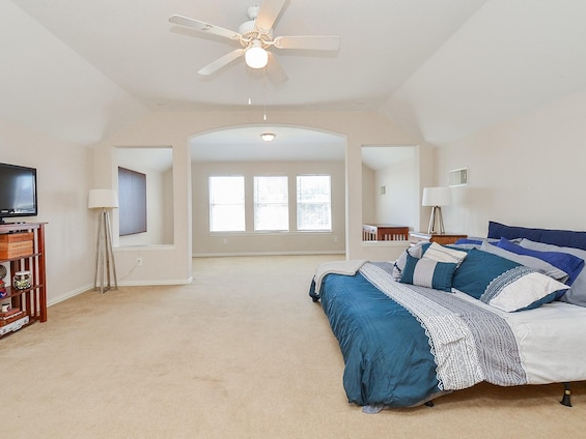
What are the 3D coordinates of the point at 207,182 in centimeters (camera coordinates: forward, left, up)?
(840, 208, 90)

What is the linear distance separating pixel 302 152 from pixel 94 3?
583 cm

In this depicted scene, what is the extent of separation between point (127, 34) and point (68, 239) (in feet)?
9.42

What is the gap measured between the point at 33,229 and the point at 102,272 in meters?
1.53

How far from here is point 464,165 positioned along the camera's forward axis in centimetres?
468

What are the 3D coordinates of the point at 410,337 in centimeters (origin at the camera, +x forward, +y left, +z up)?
(193, -65, -65)

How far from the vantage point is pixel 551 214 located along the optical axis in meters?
3.21

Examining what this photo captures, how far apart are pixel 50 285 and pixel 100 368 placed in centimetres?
230

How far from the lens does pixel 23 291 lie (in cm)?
330

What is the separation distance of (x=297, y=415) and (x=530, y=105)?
348 cm

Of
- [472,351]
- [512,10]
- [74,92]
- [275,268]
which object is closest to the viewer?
[472,351]

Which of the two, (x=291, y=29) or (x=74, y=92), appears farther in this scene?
(x=74, y=92)

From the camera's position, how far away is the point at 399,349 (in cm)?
189

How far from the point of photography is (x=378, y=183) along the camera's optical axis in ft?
28.4

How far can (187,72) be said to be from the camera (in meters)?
3.74

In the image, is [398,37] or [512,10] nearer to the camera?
[512,10]

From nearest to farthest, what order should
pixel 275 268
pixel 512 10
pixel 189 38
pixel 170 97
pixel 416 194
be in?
1. pixel 512 10
2. pixel 189 38
3. pixel 170 97
4. pixel 416 194
5. pixel 275 268

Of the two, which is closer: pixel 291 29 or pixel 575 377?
pixel 575 377

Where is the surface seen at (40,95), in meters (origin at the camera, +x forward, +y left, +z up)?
(3.40, 2.51, 1.24)

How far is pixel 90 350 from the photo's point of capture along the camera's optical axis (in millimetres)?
2805

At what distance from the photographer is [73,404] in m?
2.03

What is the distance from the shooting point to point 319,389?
85.9 inches

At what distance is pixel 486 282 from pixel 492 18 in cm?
197
